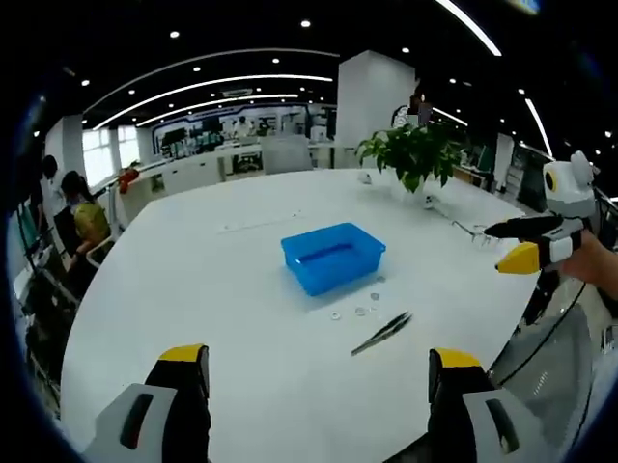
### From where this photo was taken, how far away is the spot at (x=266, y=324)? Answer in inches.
Roughly 11.1 in.

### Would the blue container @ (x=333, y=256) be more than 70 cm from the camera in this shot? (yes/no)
No

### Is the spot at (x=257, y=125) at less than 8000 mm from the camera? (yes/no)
Yes

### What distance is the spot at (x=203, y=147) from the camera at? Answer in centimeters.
The spot at (x=203, y=147) sits about 403.7 cm away.

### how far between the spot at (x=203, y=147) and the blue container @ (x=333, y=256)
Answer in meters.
Around 5.351 m, point to point.

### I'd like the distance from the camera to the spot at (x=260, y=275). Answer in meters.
About 0.372 m from the camera.

